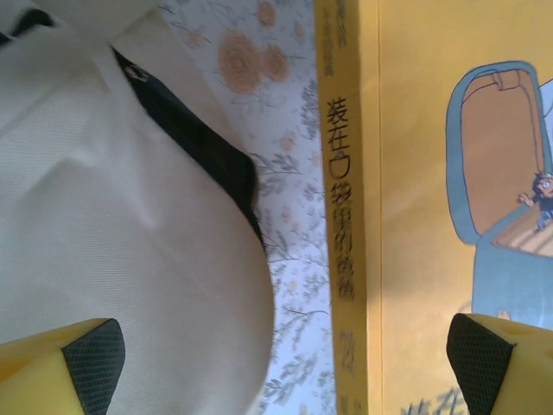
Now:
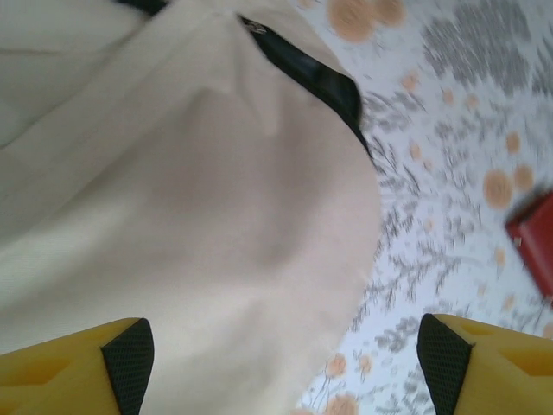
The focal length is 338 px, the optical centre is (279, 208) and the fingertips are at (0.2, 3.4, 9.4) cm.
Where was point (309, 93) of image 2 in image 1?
[200, 169]
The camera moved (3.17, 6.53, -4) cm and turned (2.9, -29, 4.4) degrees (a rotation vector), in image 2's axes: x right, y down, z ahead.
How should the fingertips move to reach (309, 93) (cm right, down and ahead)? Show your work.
In image 1: (200, 169)
Lens distortion: small
Corrected for the turn = (200, 169) rotated by (-2.9, 29, -4.4) degrees = (373, 186)
Shift in y = 186 - 93 = 93 px
Pixels from centre = 186 - 208 = -22 px
Depth = (focal length * move down - pixels from centre * move ahead) / shift = (338 * 6.53 - (-22) * (-4)) / 93 = (2207.14 - 88) / 93 = 2119.14 / 93 = 22.8 cm
Right of the camera = (x - centre x) * depth / focal length = (309 - 279) * 22.8 / 338 = 2.0 cm
Down from the camera = (y - centre y) * depth / focal length = (93 - 208) * 22.8 / 338 = -7.8 cm
From the fingertips = (right, down, depth) - fingertips = (2.0, -7.8, 22.8) - (0.2, 3.4, 9.4) = (1.8, -11.2, 13.4) cm
Between the fingers? no
